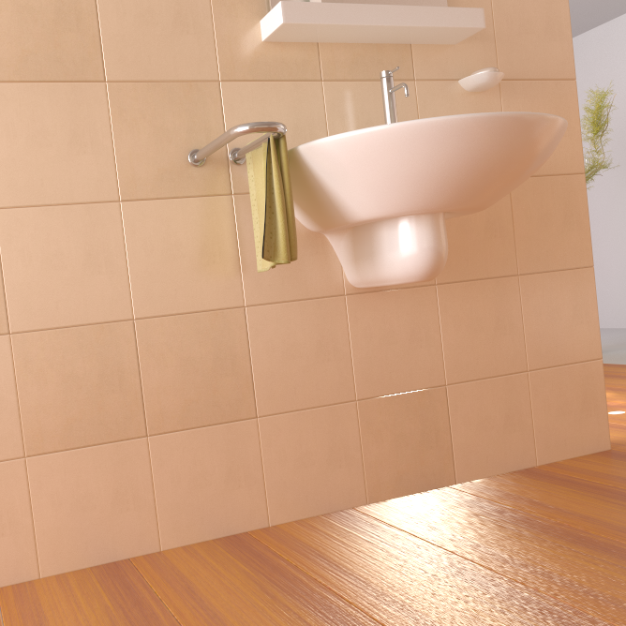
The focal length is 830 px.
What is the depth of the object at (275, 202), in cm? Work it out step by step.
Opposite edges: (271, 134), (285, 263)
Actual size ≈ 28.5 cm
Size in the image = √((285 − 271)² + (263 − 134)²) = 130 px
Depth = focal length × actual size ÷ size in the image = 830 × 28.5 ÷ 130 = 182.0 cm
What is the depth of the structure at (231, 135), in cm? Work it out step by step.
Opposite edges: (195, 166), (275, 121)
Actual size ≈ 19.8 cm
Size in the image = √((275 − 195)² + (166 − 121)²) = 92 px
Depth = focal length × actual size ÷ size in the image = 830 × 19.8 ÷ 92 = 178.6 cm
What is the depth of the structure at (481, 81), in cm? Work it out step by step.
Opposite edges: (462, 87), (503, 72)
Actual size ≈ 11.6 cm
Size in the image = √((503 − 462)² + (87 − 72)²) = 44 px
Depth = focal length × actual size ÷ size in the image = 830 × 11.6 ÷ 44 = 218.8 cm
